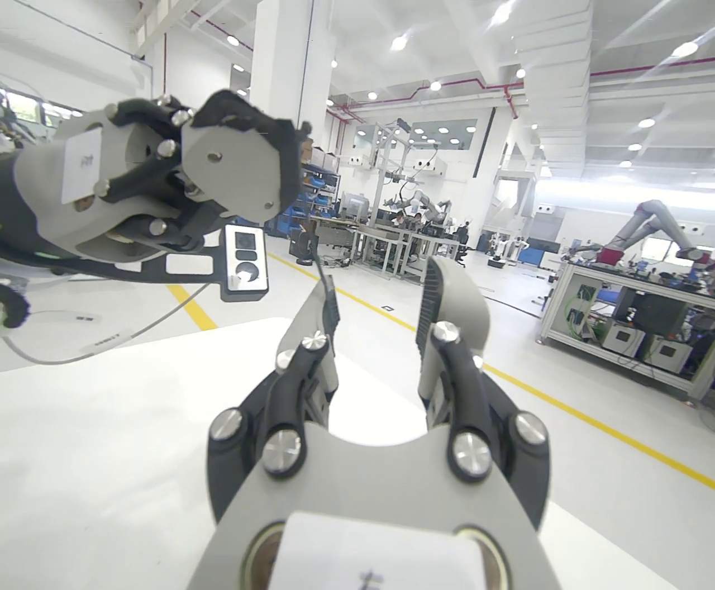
(1) which one is more distant point <461, 454> or point <285, 15>
Solution: Point <285, 15>, it's more distant.
(2) how far behind point <415, 212>, depth-wise, is point <244, 85>, in metres?
Solution: 2.21 m more distance.
(3) What's the camera depth reading for point <572, 24>, in metres?
Solution: Roughly 3.59 m from the viewpoint.
(4) How far do you reckon point <285, 15> is from point <353, 390>, in metres?
Solution: Estimated: 5.60 m.
